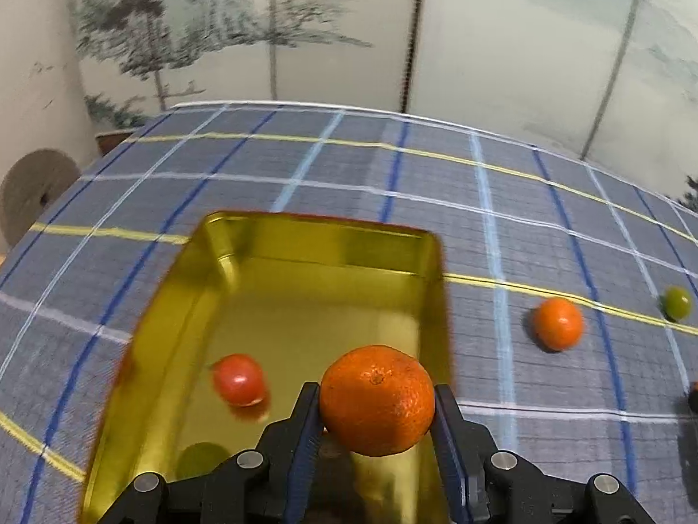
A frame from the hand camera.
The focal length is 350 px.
**Which is at less depth: the red tomato or the worktop?
1: the worktop 2: the red tomato**
2

**Tell me how wide the mandarin is.
1: 7 centimetres 2: 2 centimetres 3: 4 centimetres**
3

**The mandarin — depth?
1: 5 centimetres 2: 20 centimetres 3: 10 centimetres 4: 3 centimetres**
3

**which is nearer, the green fruit or the gold tin
1: the green fruit 2: the gold tin**
1

**How far away from the viewer does the green grape sit?
1: 27 centimetres 2: 18 centimetres**
1

